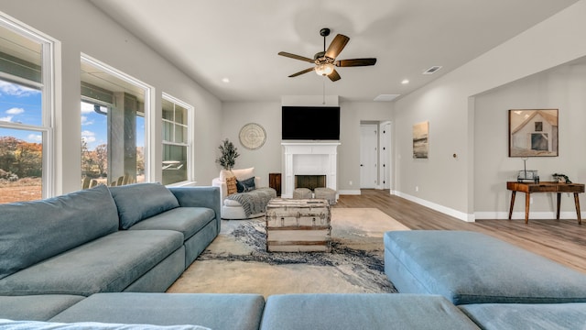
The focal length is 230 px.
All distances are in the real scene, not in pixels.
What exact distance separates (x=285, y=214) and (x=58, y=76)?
2.58 m

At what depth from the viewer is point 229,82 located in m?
4.95

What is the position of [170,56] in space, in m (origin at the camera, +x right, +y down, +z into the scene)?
(-2.01, -1.78, 3.72)

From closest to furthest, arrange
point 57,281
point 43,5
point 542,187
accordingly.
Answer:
point 57,281
point 43,5
point 542,187

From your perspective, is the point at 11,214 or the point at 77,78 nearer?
the point at 11,214

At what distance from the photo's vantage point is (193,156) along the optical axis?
5004 millimetres

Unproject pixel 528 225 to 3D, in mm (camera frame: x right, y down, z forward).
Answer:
(3788, 964, 3645)

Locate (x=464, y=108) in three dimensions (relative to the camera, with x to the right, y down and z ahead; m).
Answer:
(3.04, -1.00, 4.01)

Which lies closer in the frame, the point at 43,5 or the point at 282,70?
the point at 43,5

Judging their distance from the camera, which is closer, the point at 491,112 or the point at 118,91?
the point at 118,91

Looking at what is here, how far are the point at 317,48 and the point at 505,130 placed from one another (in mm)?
3640

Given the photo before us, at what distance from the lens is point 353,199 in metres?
5.91

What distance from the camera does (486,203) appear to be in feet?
13.2

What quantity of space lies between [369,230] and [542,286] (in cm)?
226

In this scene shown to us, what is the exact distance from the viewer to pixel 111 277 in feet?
4.10

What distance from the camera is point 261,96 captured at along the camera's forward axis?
6109mm

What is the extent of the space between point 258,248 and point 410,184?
4.62m

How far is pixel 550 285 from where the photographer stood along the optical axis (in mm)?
1100

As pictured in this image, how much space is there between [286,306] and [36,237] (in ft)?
5.13

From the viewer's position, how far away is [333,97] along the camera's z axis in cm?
600

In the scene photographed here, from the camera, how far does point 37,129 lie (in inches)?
79.5

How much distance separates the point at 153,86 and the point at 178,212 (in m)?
2.20

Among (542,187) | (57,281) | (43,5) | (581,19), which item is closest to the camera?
(57,281)
